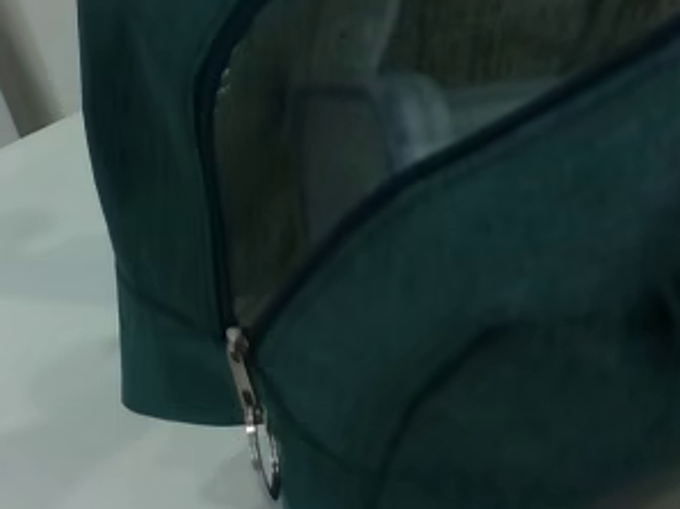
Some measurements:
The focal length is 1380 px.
Prompt: Any idea how far the spot at 521,441 is from the spot at 562,455 (centimetres)?
Response: 1.4 cm

Prompt: Any idea how far the spot at 183,291 is from the spot at 122,215 (centimetres)?
Response: 2.8 cm

Prompt: Any idea how far the spot at 304,382 is from the spot at 112,35 (centimetres)?
Response: 10.2 cm

Prompt: what depth is the spot at 122,215 at
Answer in centimetres.
Response: 38.5 cm

